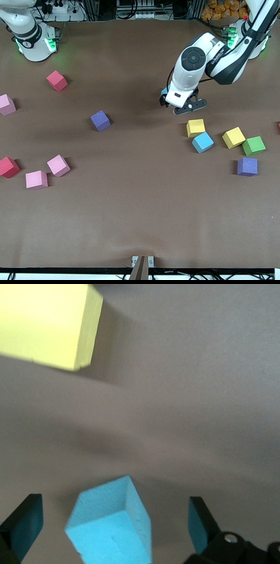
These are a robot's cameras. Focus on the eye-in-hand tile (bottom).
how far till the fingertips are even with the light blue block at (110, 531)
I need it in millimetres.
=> The light blue block at (110, 531) is 47 mm ahead.
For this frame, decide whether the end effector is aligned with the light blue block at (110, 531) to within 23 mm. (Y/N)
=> N
